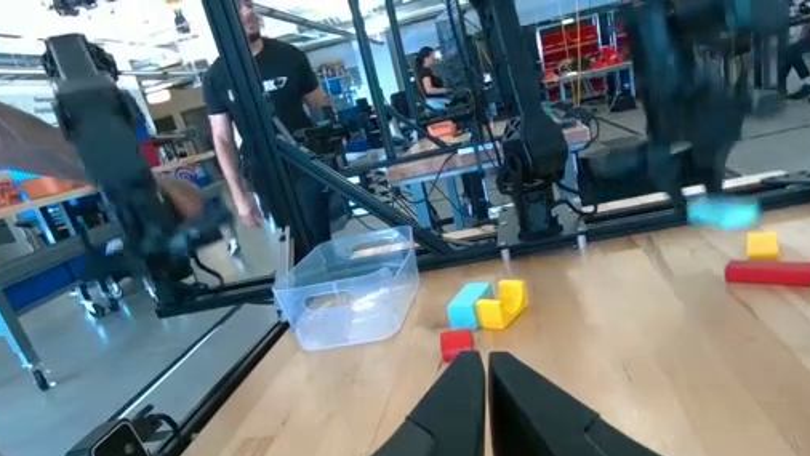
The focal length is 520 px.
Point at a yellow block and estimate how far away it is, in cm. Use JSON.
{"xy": [498, 311], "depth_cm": 53.9}
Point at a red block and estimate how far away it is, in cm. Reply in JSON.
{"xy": [743, 271], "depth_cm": 51.2}
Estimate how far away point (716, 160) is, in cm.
50.5
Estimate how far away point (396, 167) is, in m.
2.051
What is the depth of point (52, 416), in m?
2.489
